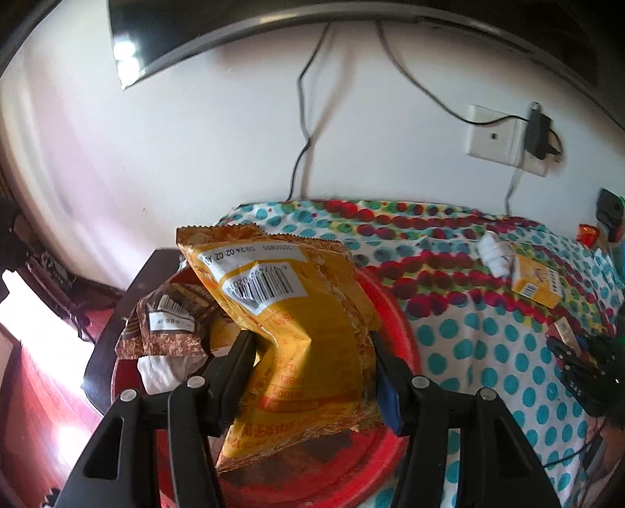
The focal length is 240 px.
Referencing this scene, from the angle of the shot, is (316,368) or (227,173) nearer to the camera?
(316,368)

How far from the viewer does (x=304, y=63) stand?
269 millimetres

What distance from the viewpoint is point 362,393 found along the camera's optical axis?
0.082m

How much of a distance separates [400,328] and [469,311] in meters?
0.110

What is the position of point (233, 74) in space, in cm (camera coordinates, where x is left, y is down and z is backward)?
(12.3, -28.9, -29.1)

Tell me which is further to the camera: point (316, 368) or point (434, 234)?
point (434, 234)

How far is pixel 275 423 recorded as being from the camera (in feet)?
0.222

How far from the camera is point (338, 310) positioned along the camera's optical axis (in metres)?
0.091

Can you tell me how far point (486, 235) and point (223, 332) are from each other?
370 mm

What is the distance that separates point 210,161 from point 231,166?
4.7cm

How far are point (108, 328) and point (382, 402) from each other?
67.8cm

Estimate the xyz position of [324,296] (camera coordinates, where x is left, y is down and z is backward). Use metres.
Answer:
(-0.005, 0.017, -0.094)

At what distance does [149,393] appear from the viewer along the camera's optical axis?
0.179 meters

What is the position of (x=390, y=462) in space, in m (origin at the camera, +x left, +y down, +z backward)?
(-0.059, 0.150, -0.119)

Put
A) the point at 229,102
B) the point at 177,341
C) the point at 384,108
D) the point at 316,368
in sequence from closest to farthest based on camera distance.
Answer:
1. the point at 316,368
2. the point at 177,341
3. the point at 384,108
4. the point at 229,102

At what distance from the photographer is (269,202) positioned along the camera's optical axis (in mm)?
415

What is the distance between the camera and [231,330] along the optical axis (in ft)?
0.745

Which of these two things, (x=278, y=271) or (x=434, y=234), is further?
(x=434, y=234)

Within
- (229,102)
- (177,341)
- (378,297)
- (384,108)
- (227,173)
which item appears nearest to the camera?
(177,341)

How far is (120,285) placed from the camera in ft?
3.264

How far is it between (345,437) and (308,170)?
38.3cm

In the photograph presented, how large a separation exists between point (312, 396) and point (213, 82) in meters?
0.439

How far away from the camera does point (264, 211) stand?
1.345ft
